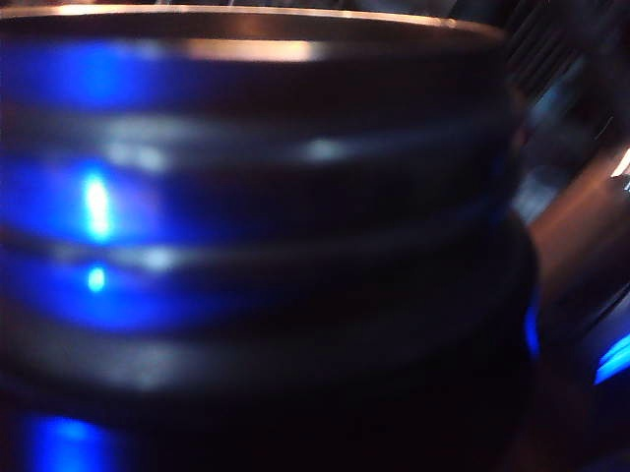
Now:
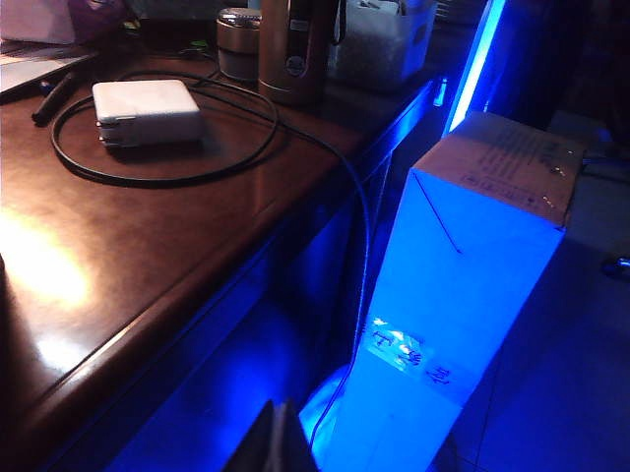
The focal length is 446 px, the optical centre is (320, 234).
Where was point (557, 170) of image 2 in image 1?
out of view
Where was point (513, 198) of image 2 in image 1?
out of view
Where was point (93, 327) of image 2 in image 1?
out of view
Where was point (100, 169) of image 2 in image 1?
out of view
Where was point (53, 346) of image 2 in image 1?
out of view
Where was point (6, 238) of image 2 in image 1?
out of view
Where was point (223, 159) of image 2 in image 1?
out of view
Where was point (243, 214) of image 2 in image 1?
out of view
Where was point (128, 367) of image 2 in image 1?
out of view
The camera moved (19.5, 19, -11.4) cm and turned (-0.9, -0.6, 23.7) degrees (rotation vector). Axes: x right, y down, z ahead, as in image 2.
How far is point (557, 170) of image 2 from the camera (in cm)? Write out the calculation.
Same point in image 1: out of view, so can't triangulate
Depth by eye ≈ 35.7 cm
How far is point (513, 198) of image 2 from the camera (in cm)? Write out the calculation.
Same point in image 1: out of view, so can't triangulate
Depth by eye ≈ 31.1 cm
